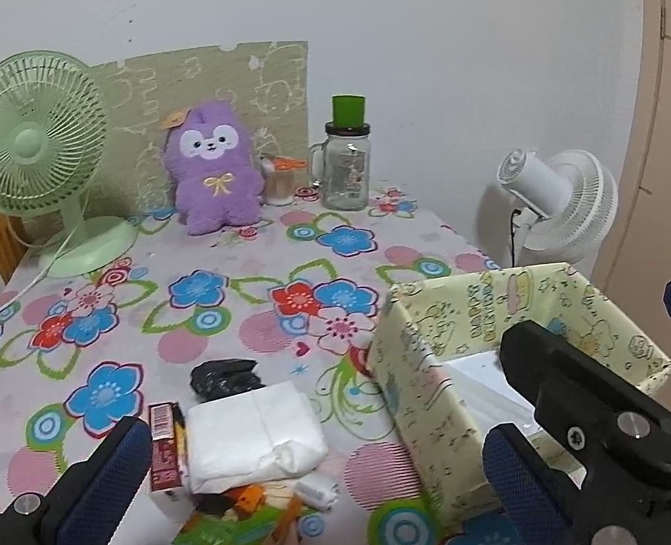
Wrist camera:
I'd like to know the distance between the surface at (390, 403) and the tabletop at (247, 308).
19.9 cm
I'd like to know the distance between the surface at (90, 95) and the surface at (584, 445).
52.2 cm
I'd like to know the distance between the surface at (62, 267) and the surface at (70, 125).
21.6 cm
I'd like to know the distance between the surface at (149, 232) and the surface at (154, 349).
29.2 cm
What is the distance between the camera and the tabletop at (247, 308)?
42.5 cm
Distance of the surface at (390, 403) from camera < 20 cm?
No
